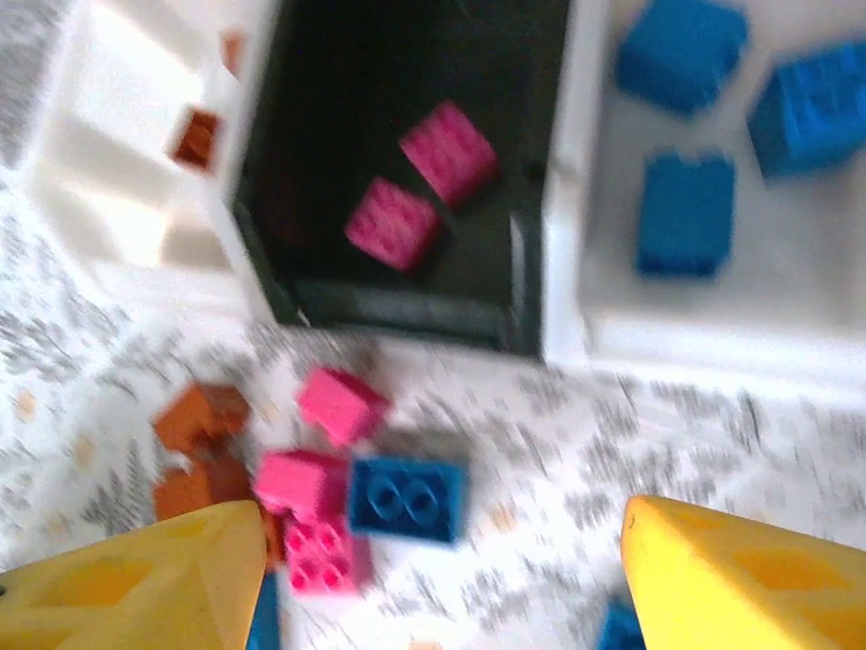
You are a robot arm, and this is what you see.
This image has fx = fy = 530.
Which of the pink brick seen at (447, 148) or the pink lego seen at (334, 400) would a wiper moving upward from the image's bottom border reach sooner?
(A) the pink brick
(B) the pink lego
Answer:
(B)
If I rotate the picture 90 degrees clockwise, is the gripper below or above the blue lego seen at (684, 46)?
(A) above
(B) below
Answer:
(A)
